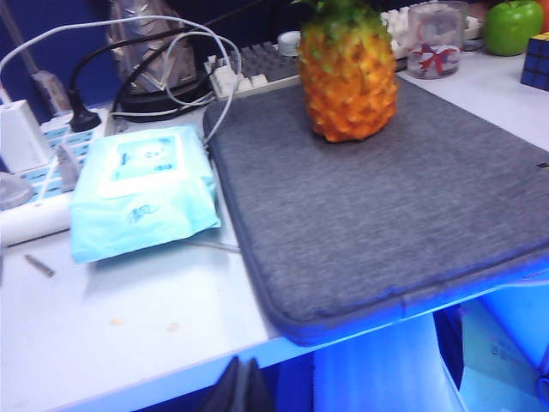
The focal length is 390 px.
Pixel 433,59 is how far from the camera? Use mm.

557 millimetres.

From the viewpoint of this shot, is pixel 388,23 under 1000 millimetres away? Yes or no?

Yes.

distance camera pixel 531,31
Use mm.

568 millimetres.

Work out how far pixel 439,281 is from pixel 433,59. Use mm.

428 millimetres.

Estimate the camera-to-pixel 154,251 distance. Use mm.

343 millimetres.

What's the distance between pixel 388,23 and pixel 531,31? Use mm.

216 millimetres.

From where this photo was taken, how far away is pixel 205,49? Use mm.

691 millimetres.

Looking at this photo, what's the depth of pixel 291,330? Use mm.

226 millimetres.

